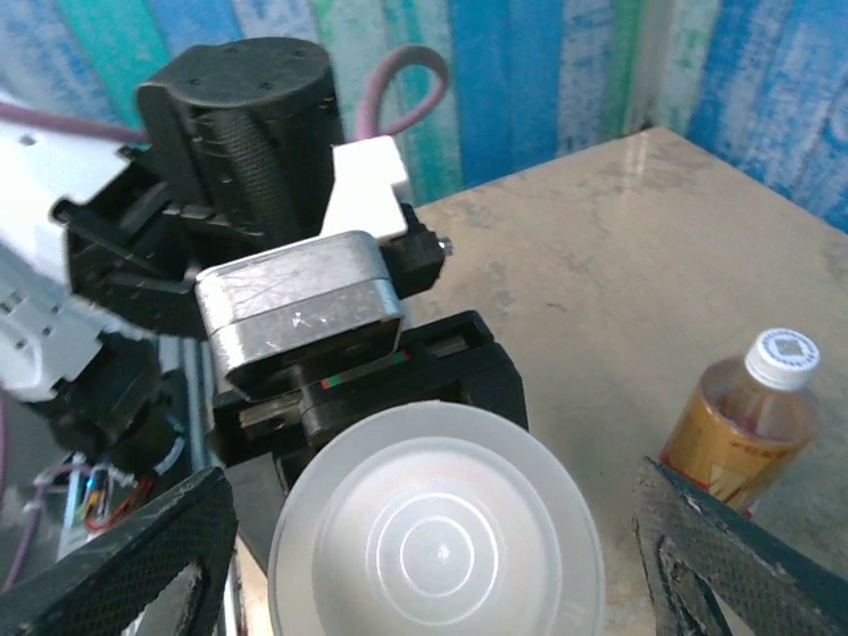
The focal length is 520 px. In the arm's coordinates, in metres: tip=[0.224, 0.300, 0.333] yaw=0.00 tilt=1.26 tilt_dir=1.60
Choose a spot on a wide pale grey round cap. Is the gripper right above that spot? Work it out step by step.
Wide pale grey round cap: pixel (435, 530)
Going straight down, the gripper lands at: (433, 498)
Offset right in the image ≈ 0.000 m
Offset up in the image ≈ -0.004 m
Image right, in the arm's axes = (cos(yaw), sin(yaw)) = (cos(0.00), sin(0.00)) = (1.000, 0.000)
Image up, in the arm's axes = (-sin(yaw), cos(yaw)) = (0.000, 1.000)
Move = offset right × image right + offset up × image up = 0.000 × (1.000, 0.000) + (-0.004) × (0.000, 1.000) = (0.000, -0.004) m
Goal = tip + move = (0.224, 0.300) + (0.000, -0.004) = (0.224, 0.296) m
Distance to move = √(0.000² + (-0.004)²) = 0.004 m
Lined up (within 0.02 m)? 0.004 < 0.02, so yes
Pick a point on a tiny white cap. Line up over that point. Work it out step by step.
Tiny white cap: pixel (782, 351)
Going straight down, the gripper lands at: (433, 498)
Offset right in the image ≈ 0.171 m
Offset up in the image ≈ 0.134 m
Image right, in the arm's axes = (cos(yaw), sin(yaw)) = (cos(0.00), sin(0.00)) = (1.000, 0.000)
Image up, in the arm's axes = (-sin(yaw), cos(yaw)) = (0.000, 1.000)
Move = offset right × image right + offset up × image up = 0.171 × (1.000, 0.000) + 0.134 × (0.000, 1.000) = (0.171, 0.134) m
Goal = tip + move = (0.224, 0.300) + (0.171, 0.134) = (0.395, 0.434) m
Distance to move = √(0.171² + 0.134²) = 0.217 m
Lined up to begin with (within 0.02 m)? 0.217 ≥ 0.02, so no
